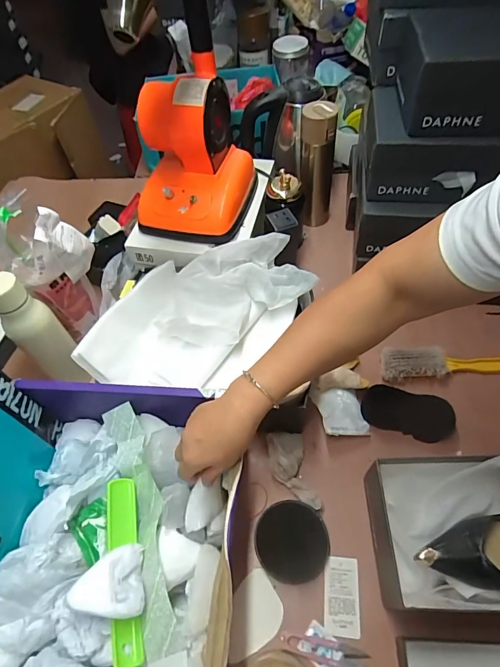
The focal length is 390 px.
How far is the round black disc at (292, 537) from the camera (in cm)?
51.3
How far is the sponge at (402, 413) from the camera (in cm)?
60.6
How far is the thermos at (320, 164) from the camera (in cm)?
79.2
